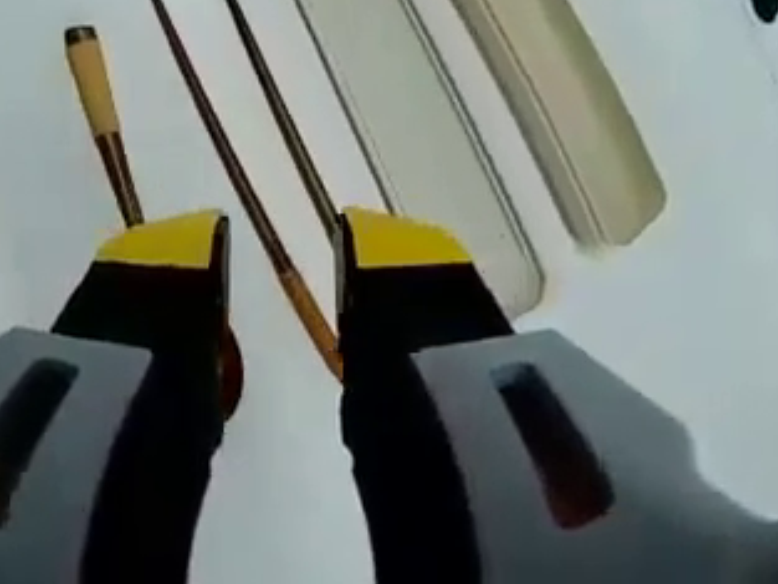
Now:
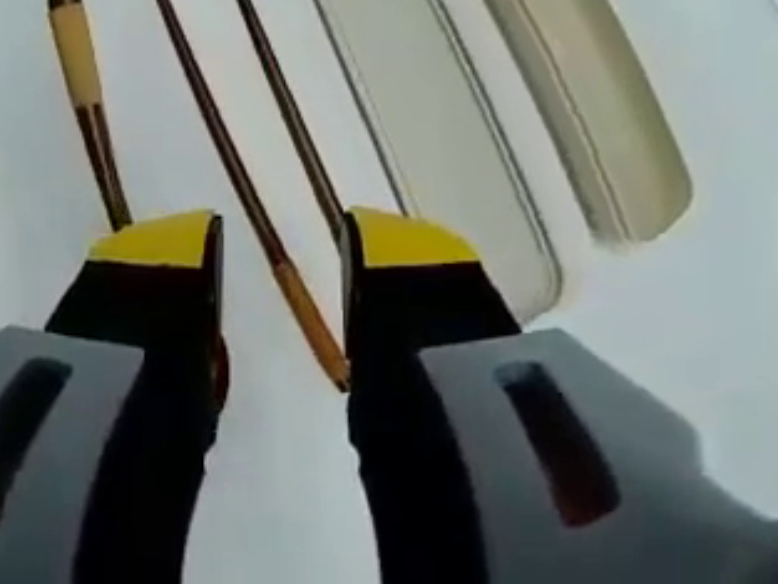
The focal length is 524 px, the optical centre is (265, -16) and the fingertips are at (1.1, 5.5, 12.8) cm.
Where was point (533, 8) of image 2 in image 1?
[511, 33]
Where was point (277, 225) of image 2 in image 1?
[280, 235]
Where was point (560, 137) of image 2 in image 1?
[538, 150]
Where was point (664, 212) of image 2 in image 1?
[639, 217]
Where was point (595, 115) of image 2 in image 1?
[570, 129]
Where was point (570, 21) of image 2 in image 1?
[546, 43]
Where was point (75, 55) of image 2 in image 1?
[92, 87]
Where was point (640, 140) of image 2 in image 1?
[613, 151]
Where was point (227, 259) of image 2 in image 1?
[234, 262]
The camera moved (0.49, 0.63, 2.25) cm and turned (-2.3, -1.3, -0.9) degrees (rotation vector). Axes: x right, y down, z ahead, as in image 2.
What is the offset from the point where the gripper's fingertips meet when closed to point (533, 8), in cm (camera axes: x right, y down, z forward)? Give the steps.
Match in image 1: (511, 33)
Lens distortion: too large to triangulate
Estimated depth ~ 24.4 cm
Right of the camera ~ 13.7 cm
Down from the camera ~ 1.2 cm
Offset = (right, down, depth) - fingertips = (13.7, 1.2, 24.4) - (1.1, 5.5, 12.8) = (12.6, -4.3, 11.6) cm
Between the fingers? no
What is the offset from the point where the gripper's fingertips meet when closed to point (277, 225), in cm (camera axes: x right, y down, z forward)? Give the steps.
Match in image 1: (280, 235)
Lens distortion: too large to triangulate
Estimated depth ~ 19.8 cm
Right of the camera ~ 0.5 cm
Down from the camera ~ 9.8 cm
Offset = (right, down, depth) - fingertips = (0.5, 9.8, 19.8) - (1.1, 5.5, 12.8) = (-0.6, 4.3, 7.0) cm
Between the fingers? no
